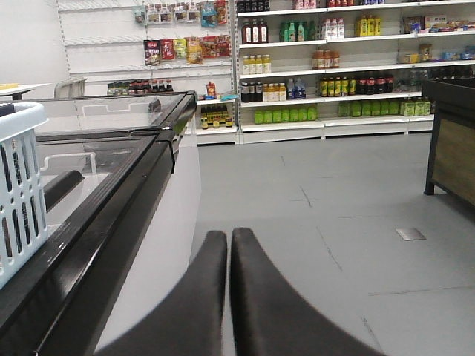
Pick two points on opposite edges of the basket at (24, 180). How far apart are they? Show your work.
Actual span: about 16.1 cm
Opposite edges: (24, 103), (24, 263)
Span in the image = 263 - 103 = 160 px
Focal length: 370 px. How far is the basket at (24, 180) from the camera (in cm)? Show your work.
Depth = focal length * actual span / span in the image = 370 * 16.1 / 160 = 37.2 cm
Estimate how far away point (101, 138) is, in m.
0.934
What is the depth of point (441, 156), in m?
2.301
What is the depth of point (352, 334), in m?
1.354
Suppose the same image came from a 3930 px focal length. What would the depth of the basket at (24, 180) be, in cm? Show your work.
Depth = focal length * actual span / span in the image = 3930 * 16.1 / 160 = 395.5 cm
